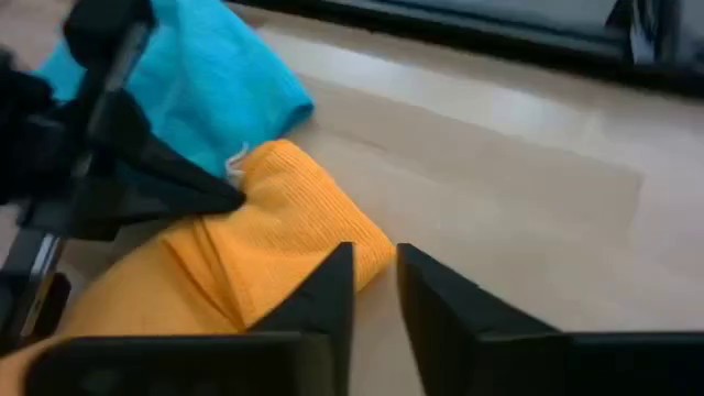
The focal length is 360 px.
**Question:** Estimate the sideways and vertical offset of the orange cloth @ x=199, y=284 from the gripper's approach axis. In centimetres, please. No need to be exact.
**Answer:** 8 centimetres to the left and 4 centimetres down.

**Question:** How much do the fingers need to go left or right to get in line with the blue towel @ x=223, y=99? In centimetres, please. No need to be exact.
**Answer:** 9 centimetres to the left.

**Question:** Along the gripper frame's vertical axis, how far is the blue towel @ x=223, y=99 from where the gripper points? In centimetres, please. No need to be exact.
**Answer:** 3 centimetres up.

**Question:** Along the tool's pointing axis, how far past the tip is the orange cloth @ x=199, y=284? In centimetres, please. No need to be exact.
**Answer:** Roughly 5 centimetres.

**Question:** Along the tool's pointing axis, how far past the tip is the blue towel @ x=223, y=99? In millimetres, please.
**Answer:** Roughly 145 millimetres.

